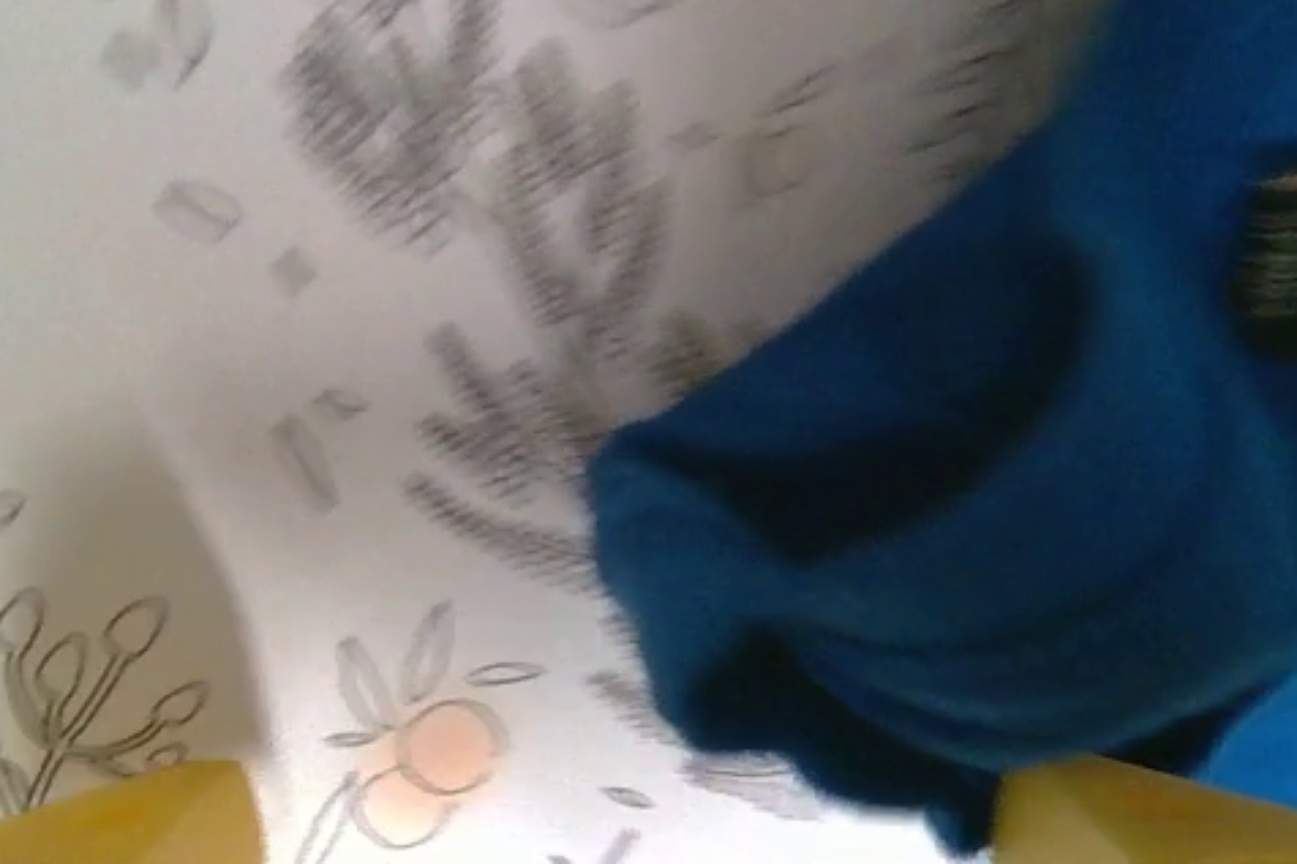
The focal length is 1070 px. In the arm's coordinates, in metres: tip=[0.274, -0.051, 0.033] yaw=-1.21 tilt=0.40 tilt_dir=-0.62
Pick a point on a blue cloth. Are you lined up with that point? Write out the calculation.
Blue cloth: at (1006, 519)
Spot straight below the gripper: (566, 706)
Gap right in the image: about 0.026 m
Gap up in the image: about 0.027 m
Image right, in the arm's axes = (cos(yaw), sin(yaw)) = (cos(-1.21), sin(-1.21)) = (0.353, -0.936)
Image up, in the arm's axes = (-sin(yaw), cos(yaw)) = (0.936, 0.353)
Move = gap right * image right + gap up * image up = 0.026 * (0.353, -0.936) + 0.027 * (0.936, 0.353) = (0.034, -0.015) m
Target = tip + move = (0.274, -0.051) + (0.034, -0.015) = (0.308, -0.066) m
Length of the move = sqrt(0.034^2 + (-0.015)^2) = 0.037 m
Lined up (within 0.02 m)? 0.037 >= 0.02, so no
